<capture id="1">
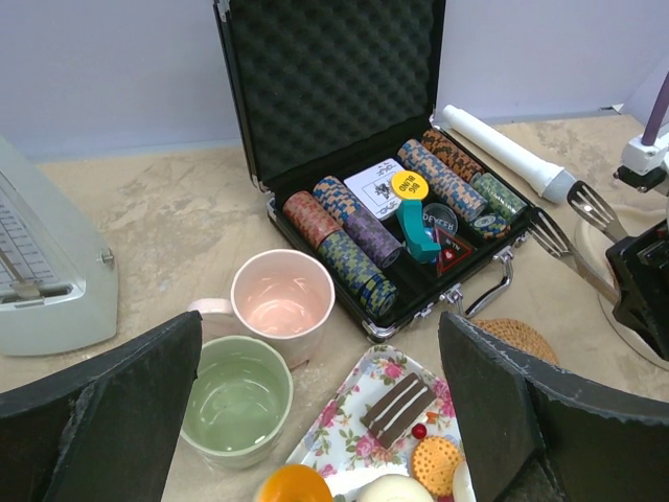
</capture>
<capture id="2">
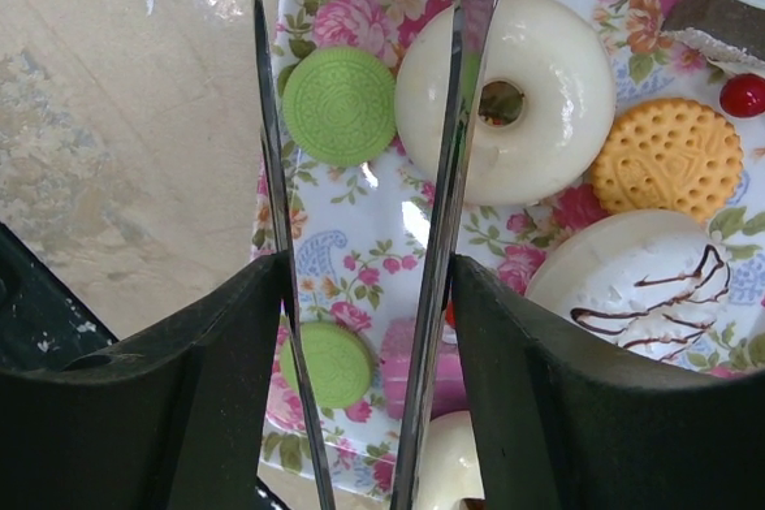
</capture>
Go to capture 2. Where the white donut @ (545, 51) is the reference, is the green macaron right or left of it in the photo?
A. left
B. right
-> A. left
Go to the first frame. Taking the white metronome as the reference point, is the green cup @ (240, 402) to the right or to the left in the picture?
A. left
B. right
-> B. right
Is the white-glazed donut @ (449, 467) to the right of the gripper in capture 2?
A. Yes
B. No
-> A. Yes
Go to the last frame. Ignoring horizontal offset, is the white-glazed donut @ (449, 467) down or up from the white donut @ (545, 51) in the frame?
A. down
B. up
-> A. down
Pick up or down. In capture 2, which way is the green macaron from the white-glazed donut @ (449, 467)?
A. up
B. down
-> A. up
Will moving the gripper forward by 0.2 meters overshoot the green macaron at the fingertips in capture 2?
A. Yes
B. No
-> A. Yes
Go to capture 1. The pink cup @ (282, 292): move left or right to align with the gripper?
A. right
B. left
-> A. right
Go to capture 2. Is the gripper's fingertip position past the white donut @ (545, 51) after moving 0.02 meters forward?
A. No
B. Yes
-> A. No
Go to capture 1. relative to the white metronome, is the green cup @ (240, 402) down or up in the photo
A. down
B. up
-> A. down
